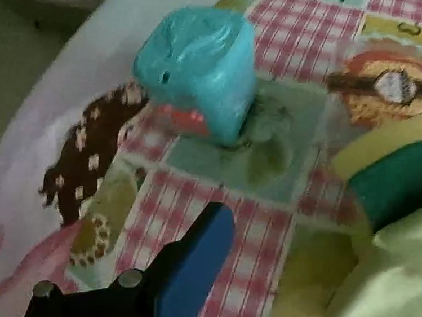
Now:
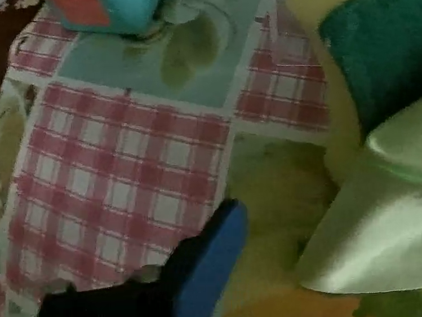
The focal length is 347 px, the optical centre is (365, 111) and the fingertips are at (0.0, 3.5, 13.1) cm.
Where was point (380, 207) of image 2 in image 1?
[382, 275]
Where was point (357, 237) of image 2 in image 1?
[366, 293]
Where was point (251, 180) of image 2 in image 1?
[303, 252]
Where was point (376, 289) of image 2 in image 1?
out of view
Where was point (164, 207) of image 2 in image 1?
[244, 264]
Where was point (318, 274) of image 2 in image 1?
[340, 314]
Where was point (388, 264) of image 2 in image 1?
[386, 313]
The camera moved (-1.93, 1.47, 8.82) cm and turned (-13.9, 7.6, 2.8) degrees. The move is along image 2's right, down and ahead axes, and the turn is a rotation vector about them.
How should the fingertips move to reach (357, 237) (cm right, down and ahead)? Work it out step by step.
Match in image 1: (366, 293)
Lens distortion: too large to triangulate
Estimated depth: about 11.1 cm
Right of the camera: about -0.3 cm
Down from the camera: about 4.2 cm
From the fingertips = (right, down, depth) - fingertips = (-0.3, 4.2, 11.1) - (0.0, 3.5, 13.1) = (-0.3, 0.7, -2.0) cm
Between the fingers? yes
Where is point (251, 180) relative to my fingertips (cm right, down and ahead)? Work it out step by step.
Match in image 1: (303, 252)
Lens distortion: significant, but it mostly cancels in the depth
Corrected for the turn = (303, 252) rotated by (13.9, -7.6, -2.8) degrees = (265, 168)
Disparity in x = 265 - 251 = 14 px
Pixels from centre = 265 - 365 = -100 px
Depth = (focal length * move right - pixels from centre * move ahead) / disparity = (347 * (-1.93) - (-100) * 8.82) / 14 = (-669.71 - (-882)) / 14 = 212.29 / 14 = 15.2 cm
Right of the camera: about -5.3 cm
Down from the camera: about 3.2 cm
From the fingertips = (right, down, depth) - fingertips = (-5.3, 3.2, 15.2) - (0.0, 3.5, 13.1) = (-5.3, -0.3, 2.1) cm
Between the fingers? no
